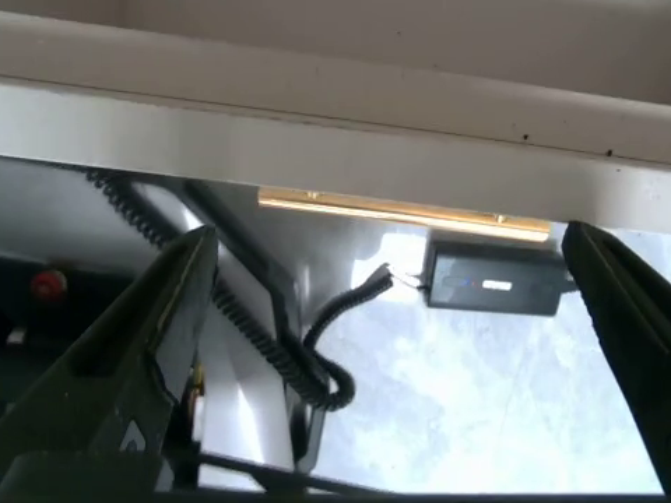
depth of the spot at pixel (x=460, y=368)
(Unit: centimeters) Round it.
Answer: Roughly 86 centimetres.
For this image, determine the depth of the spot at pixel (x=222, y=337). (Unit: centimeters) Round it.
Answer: Roughly 52 centimetres.
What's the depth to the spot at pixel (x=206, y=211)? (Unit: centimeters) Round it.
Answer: Roughly 49 centimetres.
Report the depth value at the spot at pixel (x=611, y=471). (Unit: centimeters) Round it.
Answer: Roughly 94 centimetres.
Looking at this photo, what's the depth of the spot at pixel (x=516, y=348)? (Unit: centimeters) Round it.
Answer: Roughly 83 centimetres.
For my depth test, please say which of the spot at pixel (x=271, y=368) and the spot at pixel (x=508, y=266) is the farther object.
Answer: The spot at pixel (x=508, y=266).
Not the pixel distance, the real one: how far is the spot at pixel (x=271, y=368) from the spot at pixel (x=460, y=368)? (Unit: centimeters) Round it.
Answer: Roughly 45 centimetres.
